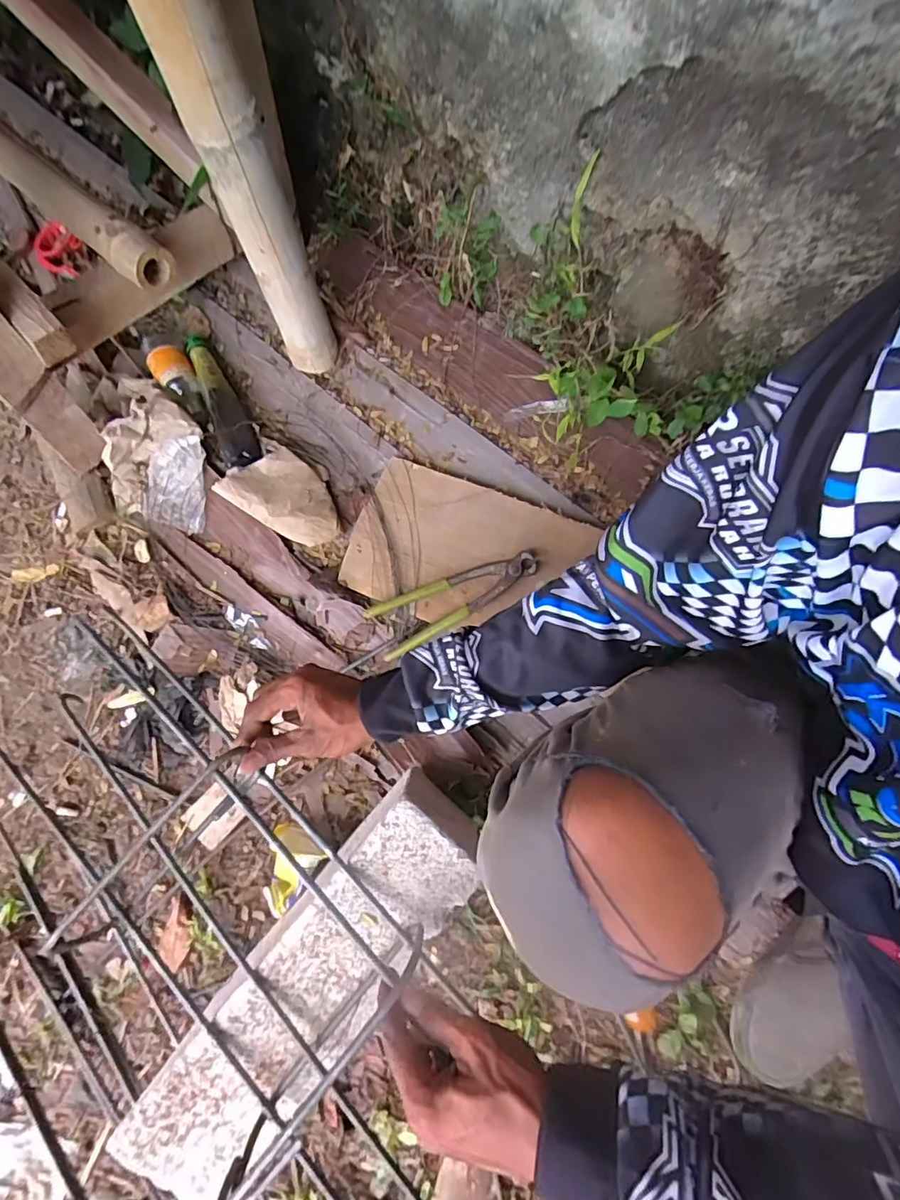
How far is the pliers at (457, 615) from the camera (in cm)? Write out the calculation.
Edges: (371, 617), (528, 550)
True size parallel to the image plane ≈ 21.1 cm
Apparent size = √((528 - 371)² + (617 - 550)²) = 171 px
Focal length ≈ 540 px
Depth = focal length × true size / apparent size = 540 × 21.1 / 171 = 66.6 cm
